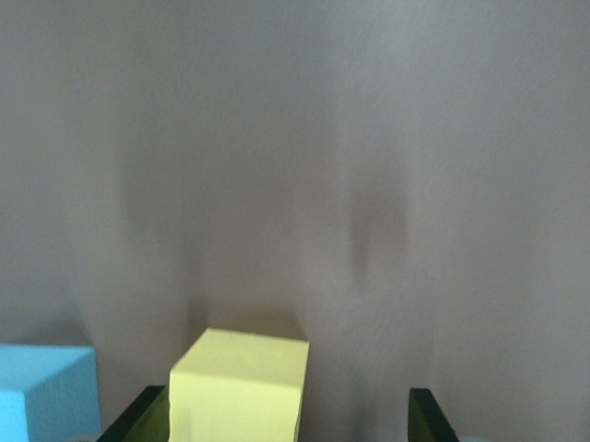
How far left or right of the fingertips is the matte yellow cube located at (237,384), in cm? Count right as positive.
-2
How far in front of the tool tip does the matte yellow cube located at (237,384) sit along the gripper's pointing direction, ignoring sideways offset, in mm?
14
